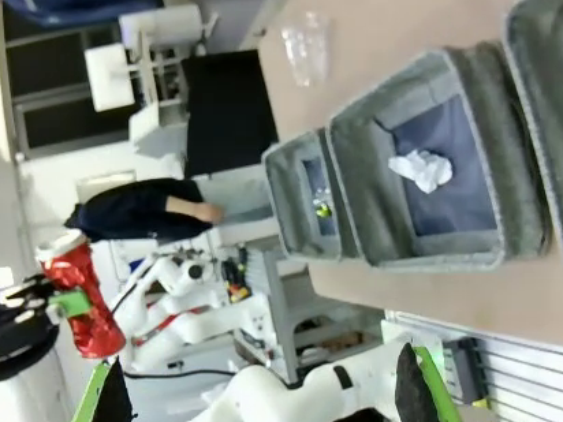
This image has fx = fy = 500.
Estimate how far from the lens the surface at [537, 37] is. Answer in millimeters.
approximately 358 mm
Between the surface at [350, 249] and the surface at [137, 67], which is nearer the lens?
the surface at [350, 249]
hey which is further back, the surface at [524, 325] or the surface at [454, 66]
the surface at [524, 325]
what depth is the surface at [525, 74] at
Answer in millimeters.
approximately 352 mm
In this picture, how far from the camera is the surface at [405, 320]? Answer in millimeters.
approximately 1036 mm
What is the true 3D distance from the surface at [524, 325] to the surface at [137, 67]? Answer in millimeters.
approximately 4631 mm
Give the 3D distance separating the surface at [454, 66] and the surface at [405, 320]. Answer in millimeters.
approximately 715 mm
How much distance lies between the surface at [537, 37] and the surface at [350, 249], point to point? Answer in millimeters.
approximately 469 mm
